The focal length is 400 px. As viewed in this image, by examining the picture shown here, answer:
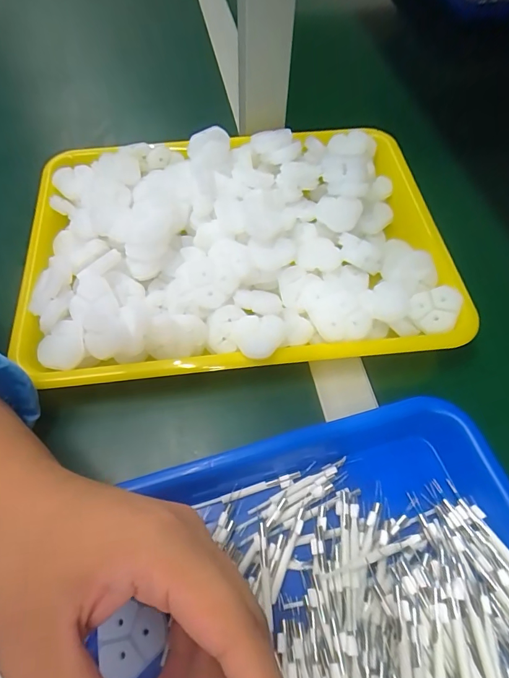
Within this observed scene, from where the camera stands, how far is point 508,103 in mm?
701

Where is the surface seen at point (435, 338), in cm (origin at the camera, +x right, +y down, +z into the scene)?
(12.7, 0.1, 28.5)

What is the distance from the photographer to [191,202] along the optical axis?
0.33m

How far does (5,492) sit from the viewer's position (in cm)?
16.4

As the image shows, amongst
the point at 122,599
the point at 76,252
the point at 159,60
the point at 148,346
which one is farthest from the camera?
the point at 159,60

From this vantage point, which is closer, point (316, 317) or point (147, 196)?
point (316, 317)

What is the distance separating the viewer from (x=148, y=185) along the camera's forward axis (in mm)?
344

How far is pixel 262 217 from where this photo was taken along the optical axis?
311 millimetres

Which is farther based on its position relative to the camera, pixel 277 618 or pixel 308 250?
pixel 308 250

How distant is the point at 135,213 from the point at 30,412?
17.4 cm

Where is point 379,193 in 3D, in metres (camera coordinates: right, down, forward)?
(0.115, -0.133, 0.380)

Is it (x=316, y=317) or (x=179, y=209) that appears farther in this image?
(x=179, y=209)

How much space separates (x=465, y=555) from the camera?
0.720 feet

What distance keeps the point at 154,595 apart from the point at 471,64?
815 millimetres

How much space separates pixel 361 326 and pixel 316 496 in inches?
4.69

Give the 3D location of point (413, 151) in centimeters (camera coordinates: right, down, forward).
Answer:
(29.3, -34.5, 76.7)

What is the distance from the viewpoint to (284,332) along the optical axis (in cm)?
28.2

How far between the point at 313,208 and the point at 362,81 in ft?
2.66

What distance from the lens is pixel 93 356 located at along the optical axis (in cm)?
27.2

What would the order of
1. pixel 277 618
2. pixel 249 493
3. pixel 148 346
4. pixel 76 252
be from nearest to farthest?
pixel 277 618
pixel 249 493
pixel 148 346
pixel 76 252

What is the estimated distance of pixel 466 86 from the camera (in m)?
0.68

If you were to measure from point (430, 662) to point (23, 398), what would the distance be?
26.2 cm

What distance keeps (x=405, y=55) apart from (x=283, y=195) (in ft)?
2.08
